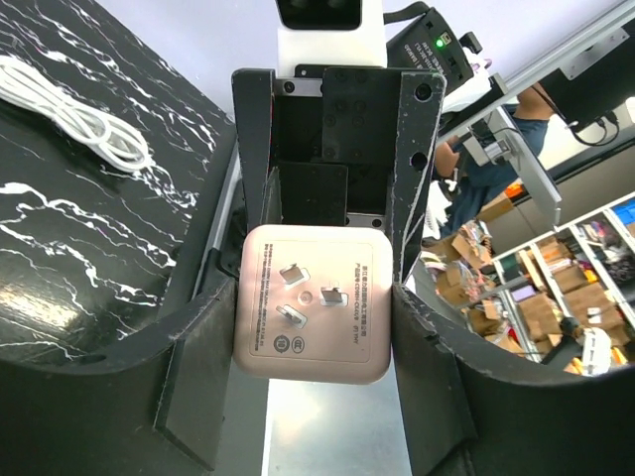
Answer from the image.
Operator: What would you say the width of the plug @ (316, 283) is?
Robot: 55 millimeters
